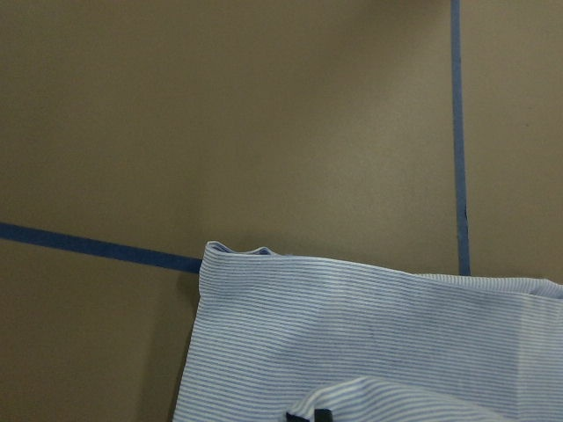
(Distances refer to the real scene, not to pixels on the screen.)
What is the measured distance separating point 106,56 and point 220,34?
9.1 centimetres

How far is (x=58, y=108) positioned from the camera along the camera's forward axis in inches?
11.21

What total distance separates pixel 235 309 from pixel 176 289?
0.040 m

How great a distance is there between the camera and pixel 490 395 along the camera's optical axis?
0.885ft

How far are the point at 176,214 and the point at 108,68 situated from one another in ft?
0.408

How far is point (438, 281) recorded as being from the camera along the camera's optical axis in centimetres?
28.3

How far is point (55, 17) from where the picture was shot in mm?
307

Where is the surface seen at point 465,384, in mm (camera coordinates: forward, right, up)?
(269, 121, -113)

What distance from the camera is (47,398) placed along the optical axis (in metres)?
0.228

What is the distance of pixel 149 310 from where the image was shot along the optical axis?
0.253 meters

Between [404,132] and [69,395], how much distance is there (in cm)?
30.1

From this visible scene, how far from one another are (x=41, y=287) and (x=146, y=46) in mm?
192

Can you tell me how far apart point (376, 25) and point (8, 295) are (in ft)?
1.170

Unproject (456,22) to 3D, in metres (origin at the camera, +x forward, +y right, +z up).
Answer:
(0.395, 0.168, 0.185)

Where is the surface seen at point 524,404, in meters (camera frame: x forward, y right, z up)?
(0.272, 0.162, -0.128)

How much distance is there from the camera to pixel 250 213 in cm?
29.0

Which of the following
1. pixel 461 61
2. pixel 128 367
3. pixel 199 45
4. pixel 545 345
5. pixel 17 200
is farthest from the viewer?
pixel 461 61

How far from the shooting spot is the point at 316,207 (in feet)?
0.985

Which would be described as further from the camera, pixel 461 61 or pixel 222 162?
pixel 461 61

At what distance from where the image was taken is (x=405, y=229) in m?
0.309

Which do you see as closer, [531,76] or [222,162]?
[222,162]

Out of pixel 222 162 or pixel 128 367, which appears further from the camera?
pixel 222 162

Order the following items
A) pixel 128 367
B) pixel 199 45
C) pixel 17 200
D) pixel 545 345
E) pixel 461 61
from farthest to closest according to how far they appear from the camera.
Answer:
pixel 461 61, pixel 199 45, pixel 545 345, pixel 17 200, pixel 128 367
